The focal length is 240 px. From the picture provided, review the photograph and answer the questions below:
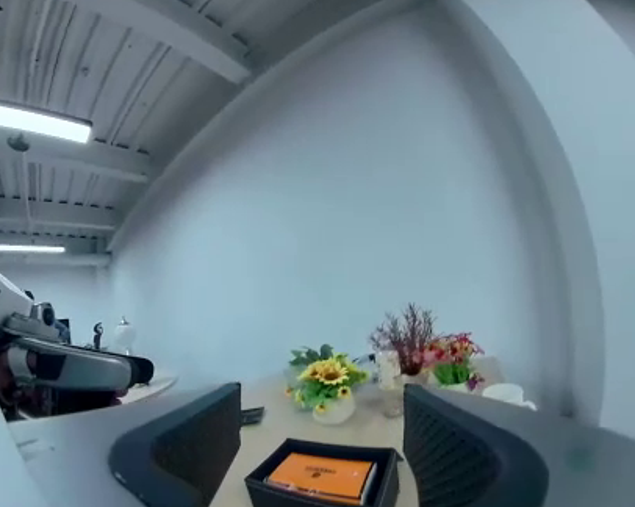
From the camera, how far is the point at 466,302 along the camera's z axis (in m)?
0.83

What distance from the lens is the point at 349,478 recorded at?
25.5cm

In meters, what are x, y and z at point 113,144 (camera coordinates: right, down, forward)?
(-2.171, -1.207, 1.977)

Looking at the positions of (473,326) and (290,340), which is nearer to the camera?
(473,326)

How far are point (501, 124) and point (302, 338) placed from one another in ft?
4.61

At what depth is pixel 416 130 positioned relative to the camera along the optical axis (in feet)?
3.19

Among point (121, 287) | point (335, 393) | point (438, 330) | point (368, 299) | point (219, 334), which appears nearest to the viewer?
point (335, 393)

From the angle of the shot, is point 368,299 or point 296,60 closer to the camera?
point 368,299

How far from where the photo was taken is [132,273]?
2756 mm

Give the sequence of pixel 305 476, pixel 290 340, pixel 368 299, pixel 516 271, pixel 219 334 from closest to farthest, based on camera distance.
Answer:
pixel 305 476 < pixel 516 271 < pixel 368 299 < pixel 290 340 < pixel 219 334

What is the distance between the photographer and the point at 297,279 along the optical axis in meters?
1.29

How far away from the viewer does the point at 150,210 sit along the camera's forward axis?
2.44m

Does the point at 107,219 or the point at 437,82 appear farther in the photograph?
the point at 107,219

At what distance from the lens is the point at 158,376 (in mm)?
1186

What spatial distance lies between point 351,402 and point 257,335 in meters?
0.99

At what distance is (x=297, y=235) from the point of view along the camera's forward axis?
1.30 metres

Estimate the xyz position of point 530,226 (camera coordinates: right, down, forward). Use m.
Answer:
(0.804, -0.119, 0.714)

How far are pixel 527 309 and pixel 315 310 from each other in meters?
0.96

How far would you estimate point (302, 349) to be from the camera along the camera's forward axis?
1249 millimetres

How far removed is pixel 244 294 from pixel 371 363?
38.78 inches

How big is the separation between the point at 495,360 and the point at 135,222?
380.0 centimetres

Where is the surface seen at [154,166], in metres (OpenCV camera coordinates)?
(-1.810, -0.995, 2.283)

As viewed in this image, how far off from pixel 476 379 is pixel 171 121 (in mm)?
2822
